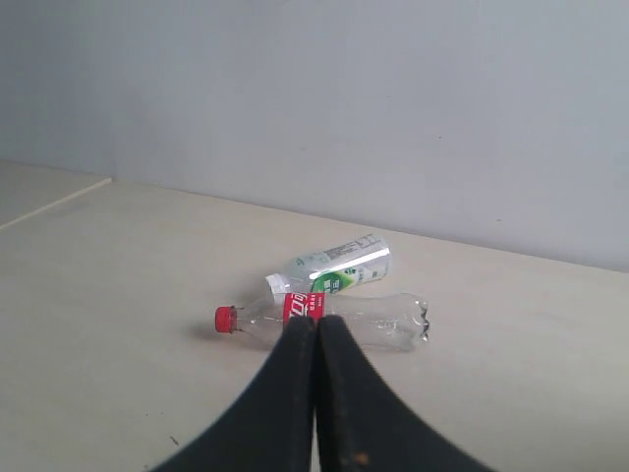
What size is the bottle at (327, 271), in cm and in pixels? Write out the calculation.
Real size ≈ 17.0 cm
Opposite edges: (270, 289), (389, 252)
Size in the image = √((389 − 270)² + (289 − 252)²) = 125 px
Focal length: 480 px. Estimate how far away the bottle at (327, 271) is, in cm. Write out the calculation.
Depth = focal length × real size / size in the image = 480 × 17.0 / 125 = 65.3 cm
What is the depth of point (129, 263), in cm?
77.3
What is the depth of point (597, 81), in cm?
59.8
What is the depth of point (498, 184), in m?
0.710
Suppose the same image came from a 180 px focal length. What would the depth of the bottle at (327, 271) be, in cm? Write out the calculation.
Depth = focal length × real size / size in the image = 180 × 17.0 / 125 = 24.5 cm
